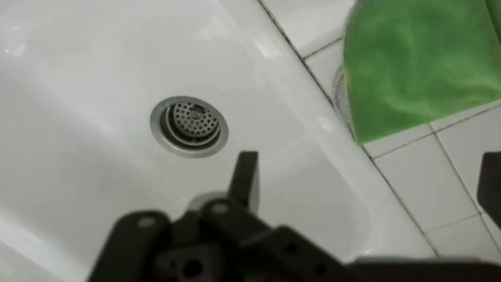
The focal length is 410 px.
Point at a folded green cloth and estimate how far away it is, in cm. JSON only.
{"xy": [427, 56], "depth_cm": 27.0}
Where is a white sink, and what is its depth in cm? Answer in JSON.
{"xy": [71, 63], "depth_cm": 52.2}
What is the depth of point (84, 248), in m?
0.522
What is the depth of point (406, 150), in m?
0.344
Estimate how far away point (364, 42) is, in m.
0.280
